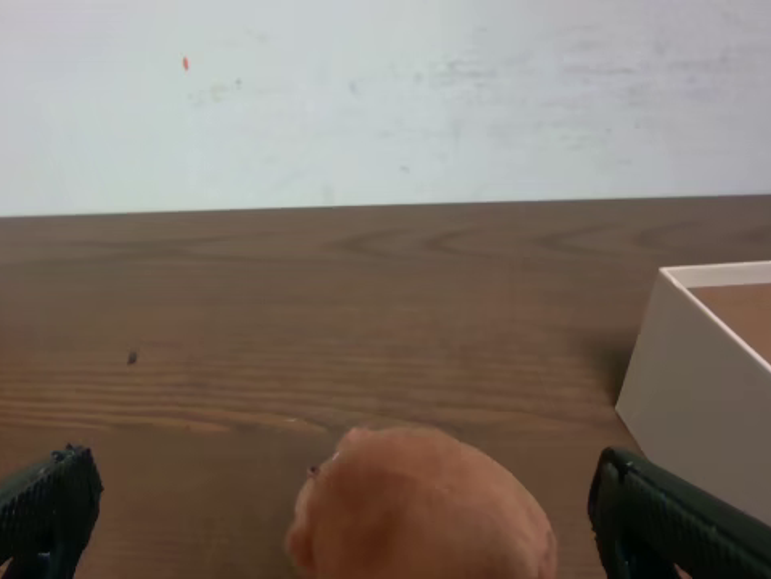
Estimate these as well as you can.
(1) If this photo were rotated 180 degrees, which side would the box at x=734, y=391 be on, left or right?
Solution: Left
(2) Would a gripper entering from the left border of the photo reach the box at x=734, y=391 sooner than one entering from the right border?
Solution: No
